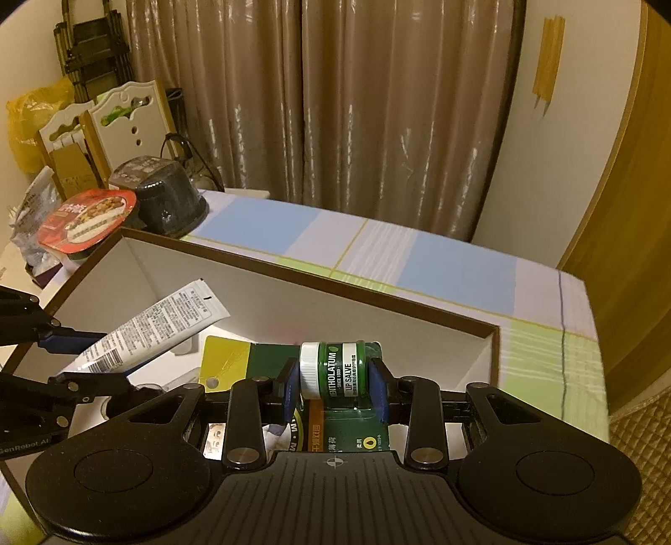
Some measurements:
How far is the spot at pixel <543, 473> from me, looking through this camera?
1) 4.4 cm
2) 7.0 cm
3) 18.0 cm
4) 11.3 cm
1) 4.4 cm
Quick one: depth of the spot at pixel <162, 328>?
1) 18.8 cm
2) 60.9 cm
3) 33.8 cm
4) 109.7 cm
1) 18.8 cm
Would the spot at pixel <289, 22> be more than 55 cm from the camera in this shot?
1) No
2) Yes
2) Yes
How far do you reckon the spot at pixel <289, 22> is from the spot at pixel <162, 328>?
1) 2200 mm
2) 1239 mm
2) 1239 mm
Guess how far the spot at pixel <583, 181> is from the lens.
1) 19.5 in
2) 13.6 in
2) 13.6 in
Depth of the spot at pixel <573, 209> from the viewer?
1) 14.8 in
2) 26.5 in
1) 14.8 in
